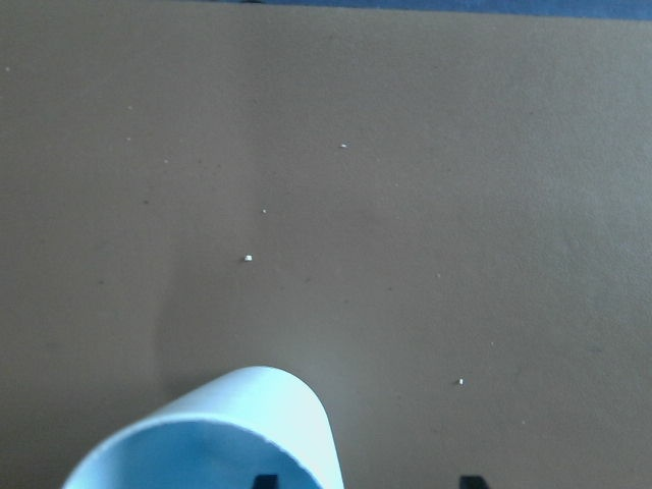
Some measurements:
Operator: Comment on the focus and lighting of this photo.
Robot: The photo is rather soft and dimly lit, with the nearest parts at the bottom edge looking blurry.
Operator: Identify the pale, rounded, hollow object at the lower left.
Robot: It looks like a plain cup with its open end facing the camera.
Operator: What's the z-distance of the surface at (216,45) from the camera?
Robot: Close to 0.197 m.
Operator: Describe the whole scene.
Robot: A pale, bluish-white cup-like object lies at the lower left on a plain brownish-grey surface dotted with small light specks. A dark blue strip runs along the top edge, and two small dark tips, likely the gripper's, show at the bottom edge.
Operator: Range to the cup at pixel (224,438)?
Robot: Approximately 0.196 m.
